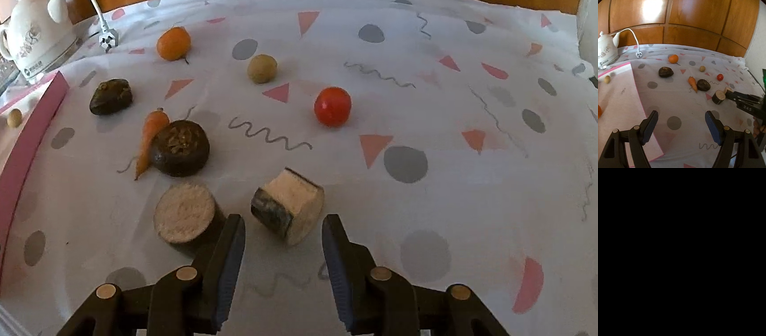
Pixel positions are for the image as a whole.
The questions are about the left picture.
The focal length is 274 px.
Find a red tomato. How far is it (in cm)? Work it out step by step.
Position in the image: (332, 106)
Endpoints: (332, 86), (332, 128)
Apparent size = 128 - 86 = 42 px
Real size ~ 2.8 cm
Depth = focal length * real size / apparent size = 274 * 2.8 / 42 = 18.3 cm
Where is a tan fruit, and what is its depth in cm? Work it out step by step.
Position in the image: (262, 68)
Endpoints: (262, 53), (262, 84)
Apparent size = 84 - 53 = 31 px
Real size ~ 2.7 cm
Depth = focal length * real size / apparent size = 274 * 2.7 / 31 = 23.9 cm
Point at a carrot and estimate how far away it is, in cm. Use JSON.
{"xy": [151, 133], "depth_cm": 18.5}
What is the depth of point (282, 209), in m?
0.120
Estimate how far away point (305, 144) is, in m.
0.183
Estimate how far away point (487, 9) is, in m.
0.306
